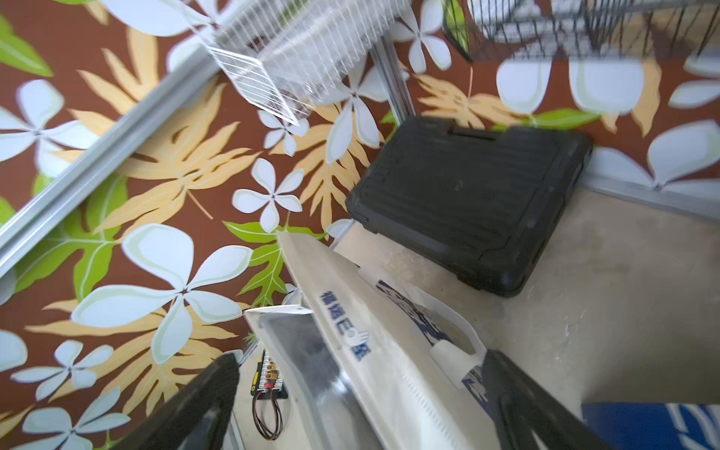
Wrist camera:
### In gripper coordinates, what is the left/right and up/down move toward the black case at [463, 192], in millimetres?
Move the gripper 177 millimetres right and 61 millimetres down.

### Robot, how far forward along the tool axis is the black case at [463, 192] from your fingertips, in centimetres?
34.9 centimetres.

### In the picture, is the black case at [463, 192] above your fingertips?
Yes.

